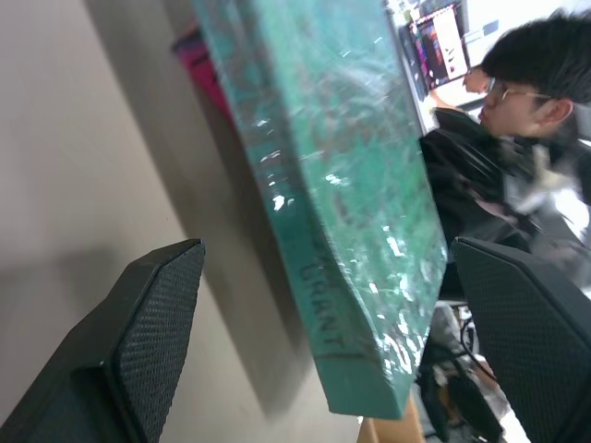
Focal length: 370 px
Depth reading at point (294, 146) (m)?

~0.119 meters

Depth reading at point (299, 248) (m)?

~0.127 meters

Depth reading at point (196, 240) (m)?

~0.096 meters

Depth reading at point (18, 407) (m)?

~0.053 meters

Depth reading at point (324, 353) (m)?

~0.136 meters

